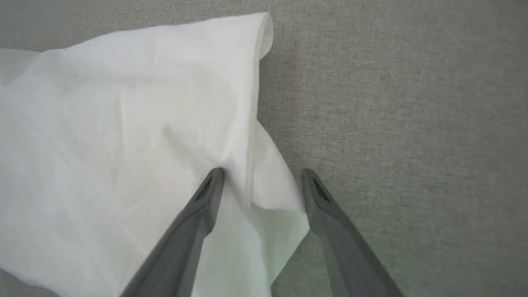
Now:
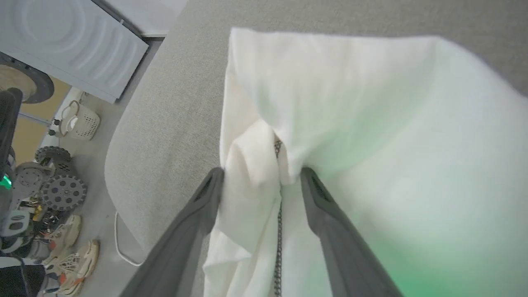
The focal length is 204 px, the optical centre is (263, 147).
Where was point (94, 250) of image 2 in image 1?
out of view
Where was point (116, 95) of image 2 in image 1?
out of view
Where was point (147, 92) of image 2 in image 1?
out of view
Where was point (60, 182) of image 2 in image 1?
out of view
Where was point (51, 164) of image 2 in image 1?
out of view
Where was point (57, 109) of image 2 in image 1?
out of view
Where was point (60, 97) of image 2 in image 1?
out of view
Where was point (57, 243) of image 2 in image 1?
out of view
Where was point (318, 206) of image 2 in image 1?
on the gripper
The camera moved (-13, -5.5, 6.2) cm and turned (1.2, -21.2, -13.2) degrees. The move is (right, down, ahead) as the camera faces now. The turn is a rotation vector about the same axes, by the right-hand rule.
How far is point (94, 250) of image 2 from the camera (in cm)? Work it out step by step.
In image 1: out of view, so can't triangulate
Depth by eye ≈ 89.0 cm
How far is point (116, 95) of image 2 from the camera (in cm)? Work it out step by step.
In image 1: out of view, so can't triangulate
Depth by eye ≈ 125.4 cm
